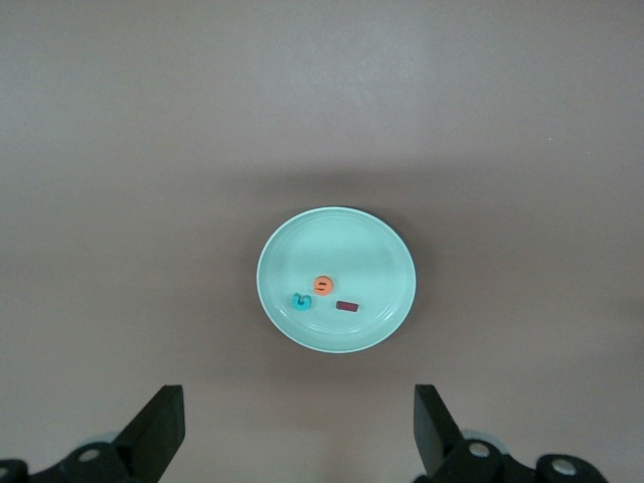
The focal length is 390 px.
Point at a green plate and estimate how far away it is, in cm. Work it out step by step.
Position in the image: (340, 244)
Edges: (257, 280), (415, 280)
Apparent span = 415 − 257 = 158 px
Real span ≈ 19.6 cm
Depth = focal length × real span ÷ apparent span = 390 × 19.6 ÷ 158 = 48.4 cm
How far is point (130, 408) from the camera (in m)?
0.602
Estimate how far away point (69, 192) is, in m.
0.496
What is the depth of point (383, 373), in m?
0.550
